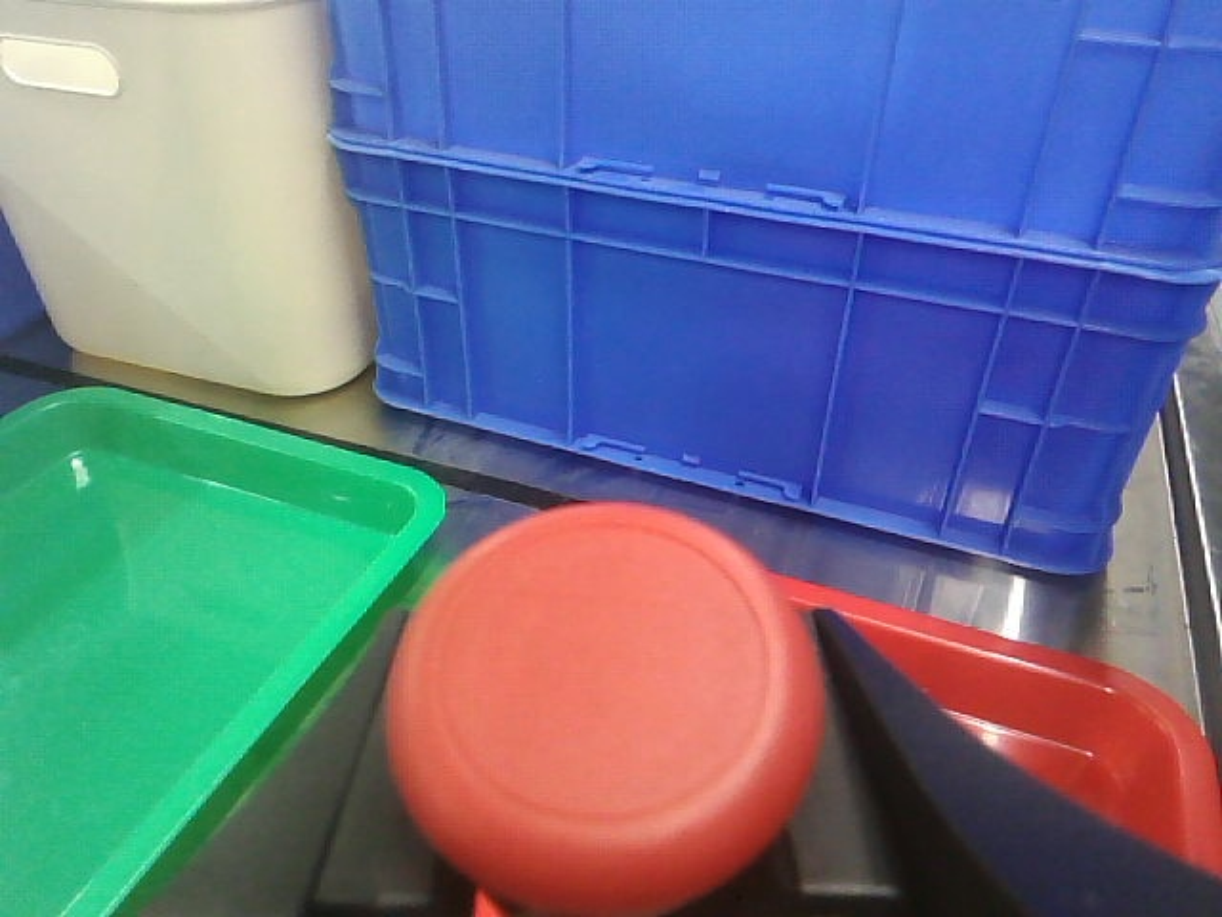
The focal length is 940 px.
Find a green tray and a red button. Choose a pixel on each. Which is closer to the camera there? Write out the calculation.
Green tray: pixel (201, 564), depth ≈ 46.6 cm
Red button: pixel (604, 715), depth ≈ 8.1 cm
Comparison: 8.1 < 46.6
Closer: red button
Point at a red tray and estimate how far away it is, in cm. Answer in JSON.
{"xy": [1072, 717], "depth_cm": 37.8}
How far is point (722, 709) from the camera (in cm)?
8.1
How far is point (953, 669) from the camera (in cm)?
39.0
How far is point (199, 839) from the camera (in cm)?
33.6
